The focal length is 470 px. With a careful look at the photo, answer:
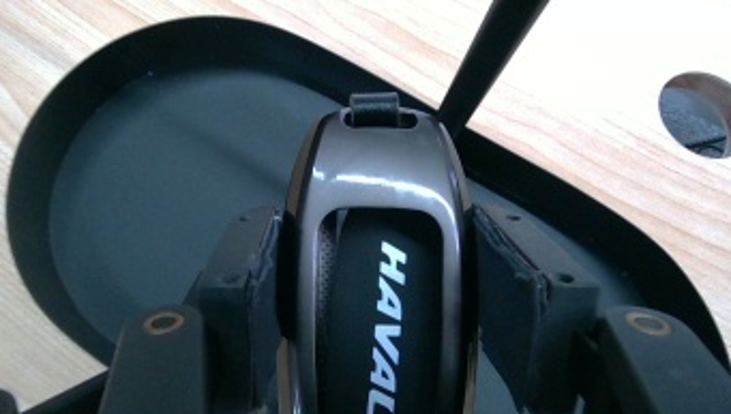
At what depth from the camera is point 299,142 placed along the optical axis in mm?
223

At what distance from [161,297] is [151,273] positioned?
1.2 centimetres

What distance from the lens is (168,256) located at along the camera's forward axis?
0.661ft

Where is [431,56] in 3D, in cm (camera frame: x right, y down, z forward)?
(3.4, -7.8, 24.7)

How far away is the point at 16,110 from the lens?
0.704 ft

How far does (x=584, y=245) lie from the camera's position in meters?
0.22

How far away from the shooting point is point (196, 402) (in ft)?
0.17

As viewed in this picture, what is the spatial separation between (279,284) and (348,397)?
25mm

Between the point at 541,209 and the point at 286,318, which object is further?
the point at 541,209

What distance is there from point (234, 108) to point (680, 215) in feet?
0.73

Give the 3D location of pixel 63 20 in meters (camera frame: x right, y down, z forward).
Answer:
(-0.157, -0.097, 0.232)

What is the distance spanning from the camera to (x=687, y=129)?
256mm

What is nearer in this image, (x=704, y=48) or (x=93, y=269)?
(x=93, y=269)

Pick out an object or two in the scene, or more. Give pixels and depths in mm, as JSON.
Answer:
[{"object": "glossy dark key fob", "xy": [376, 279], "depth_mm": 88}, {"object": "black oval tray", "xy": [151, 172], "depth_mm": 212}, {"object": "thin black strap", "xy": [502, 31], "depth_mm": 132}]

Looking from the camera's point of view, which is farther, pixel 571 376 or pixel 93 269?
pixel 93 269

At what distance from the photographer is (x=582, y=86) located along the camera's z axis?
0.815ft

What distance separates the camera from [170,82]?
8.86 inches

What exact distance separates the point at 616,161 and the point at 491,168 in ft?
0.23
